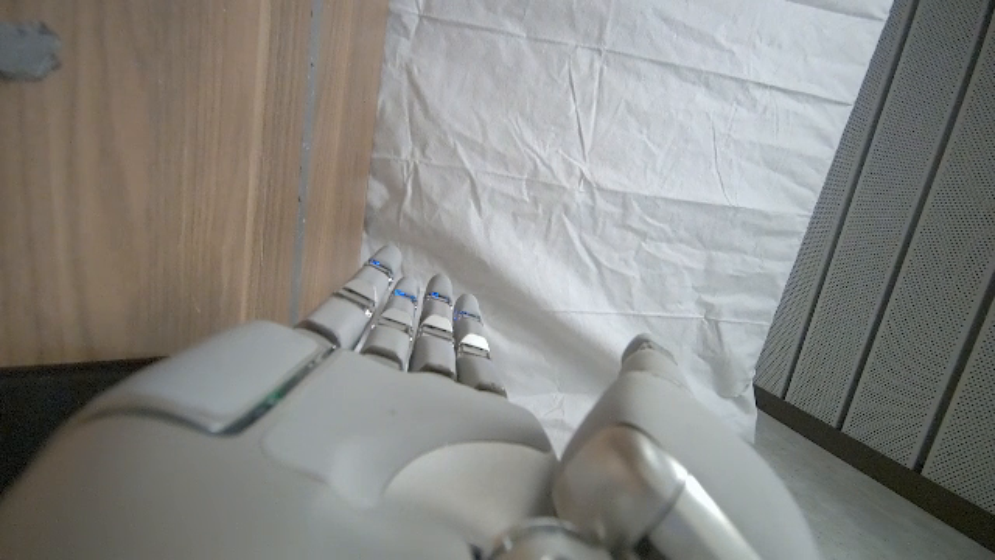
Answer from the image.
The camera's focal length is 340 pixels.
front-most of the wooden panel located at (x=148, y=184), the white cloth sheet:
The wooden panel.
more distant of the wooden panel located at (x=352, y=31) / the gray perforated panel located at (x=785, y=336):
The gray perforated panel.
